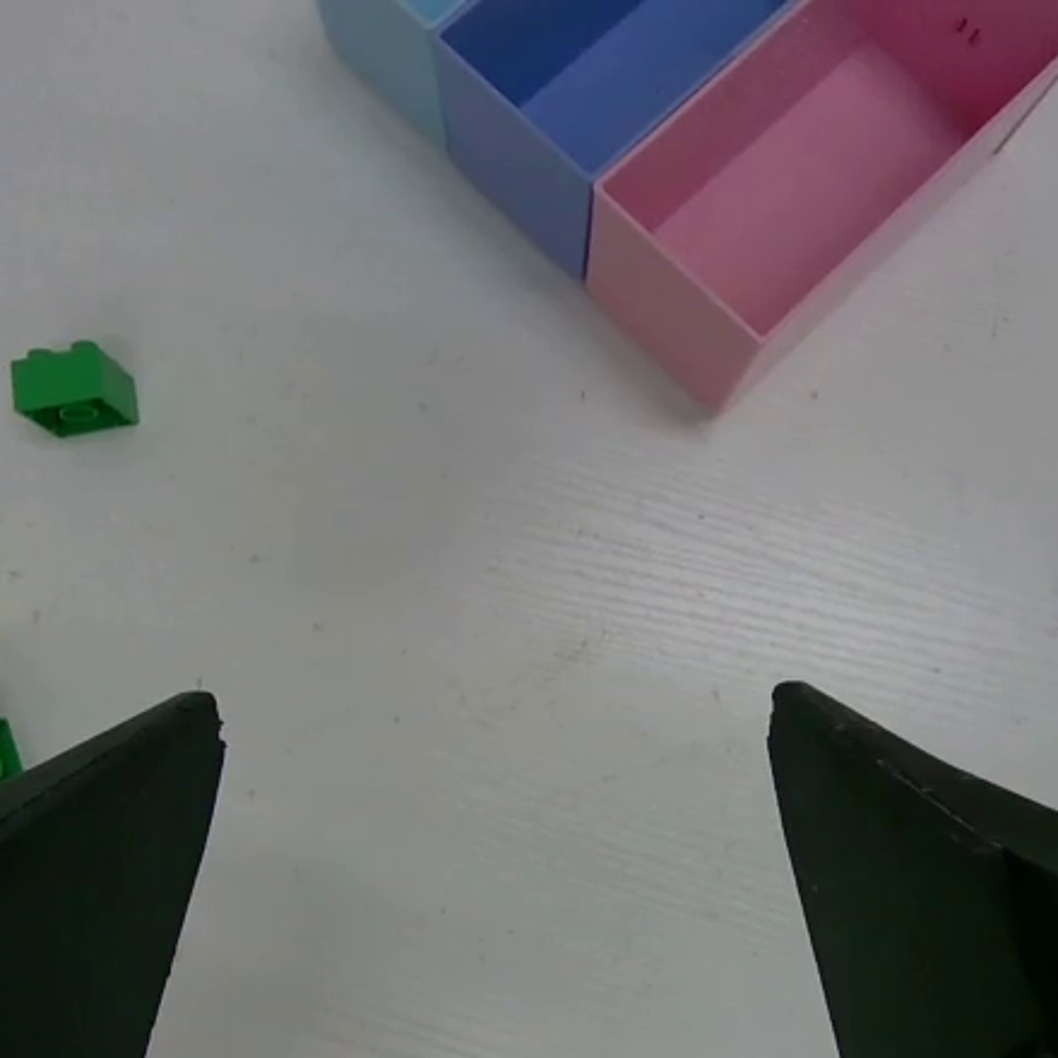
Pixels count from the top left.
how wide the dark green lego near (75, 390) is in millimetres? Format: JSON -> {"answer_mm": 39}
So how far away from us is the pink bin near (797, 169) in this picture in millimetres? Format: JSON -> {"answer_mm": 371}
